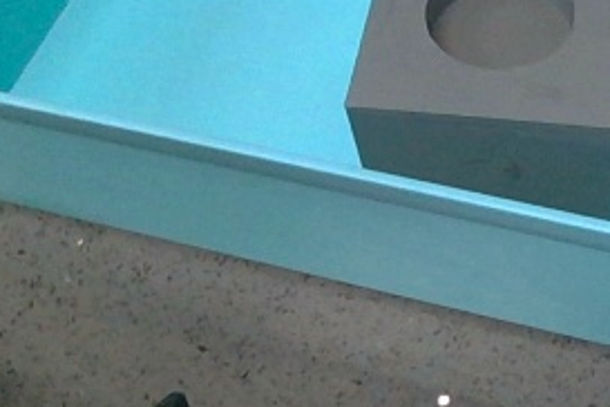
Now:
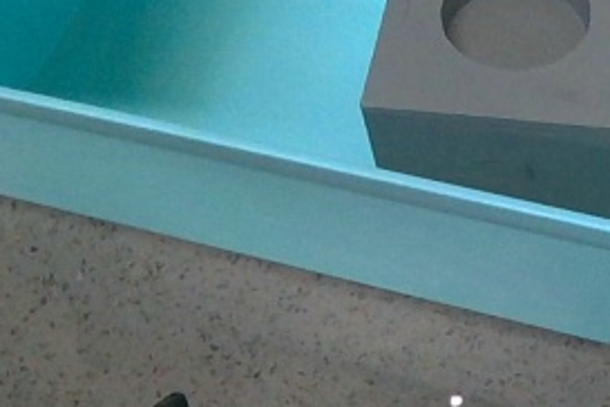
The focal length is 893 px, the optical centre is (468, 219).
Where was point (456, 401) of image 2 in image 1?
[444, 400]
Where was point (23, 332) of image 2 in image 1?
[10, 334]
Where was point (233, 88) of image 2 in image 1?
[220, 89]
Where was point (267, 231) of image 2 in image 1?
[253, 232]
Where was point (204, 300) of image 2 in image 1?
[192, 302]
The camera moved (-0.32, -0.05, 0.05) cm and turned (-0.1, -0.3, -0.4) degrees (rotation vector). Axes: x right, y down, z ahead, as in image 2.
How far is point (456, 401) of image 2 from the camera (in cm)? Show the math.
In image 1: (444, 400)
Lens distortion: small
Corrected for the turn = (444, 400) rotated by (0.1, 0.3, 0.4) degrees = (447, 398)
Shift in x = 447 - 456 = -9 px, too small to triangulate
Depth ~ 31.8 cm
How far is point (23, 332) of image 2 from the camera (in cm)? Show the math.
In image 1: (10, 334)
Lens distortion: small
Corrected for the turn = (10, 334) rotated by (0.1, 0.3, 0.4) degrees = (15, 329)
Shift in x = 15 - 23 = -8 px, too small to triangulate
Depth ~ 34.1 cm
